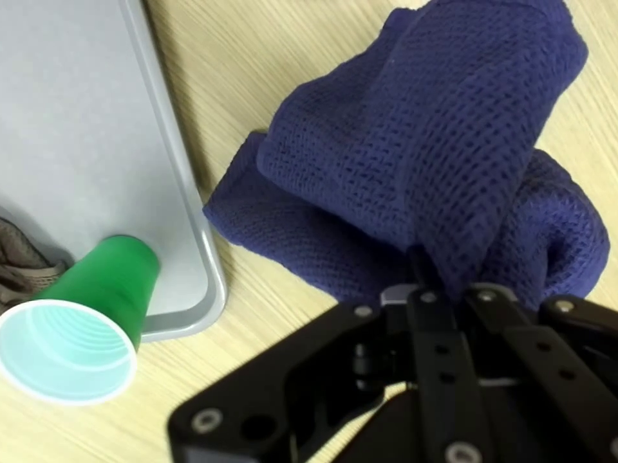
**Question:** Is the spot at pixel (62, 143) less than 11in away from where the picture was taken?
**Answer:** nope

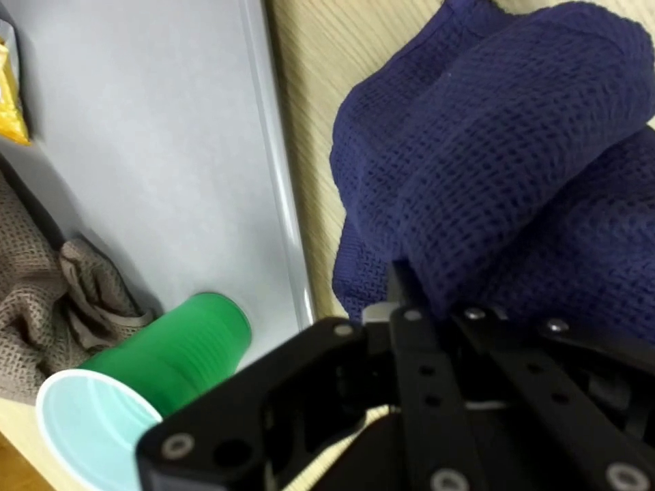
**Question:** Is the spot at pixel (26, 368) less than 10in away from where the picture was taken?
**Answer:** nope

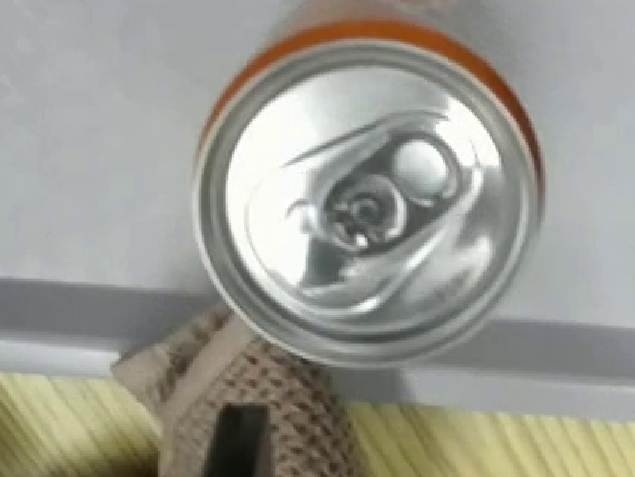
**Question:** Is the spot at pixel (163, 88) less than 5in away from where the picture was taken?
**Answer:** nope

